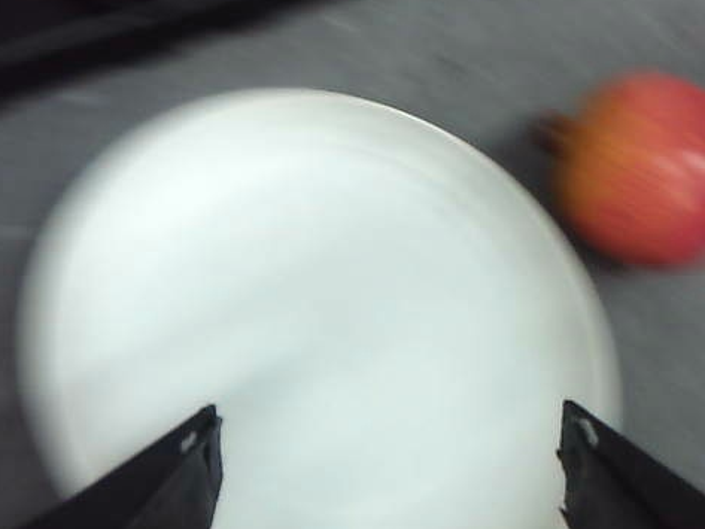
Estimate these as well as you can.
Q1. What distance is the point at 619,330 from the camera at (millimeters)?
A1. Roughly 299 mm.

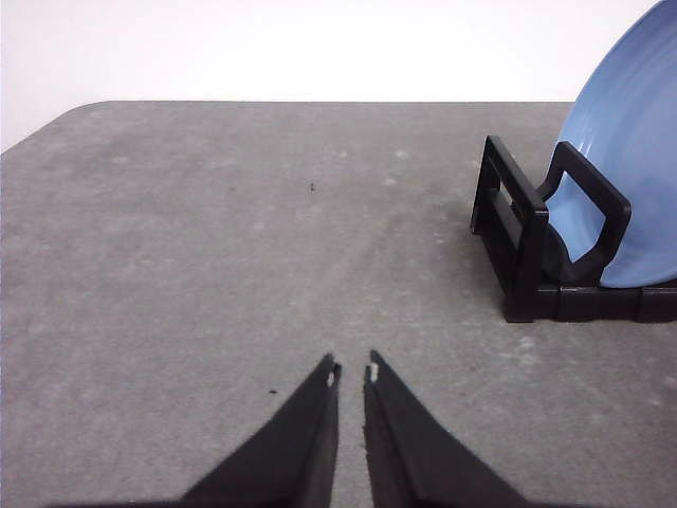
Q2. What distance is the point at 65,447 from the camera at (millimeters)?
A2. Roughly 231 mm.

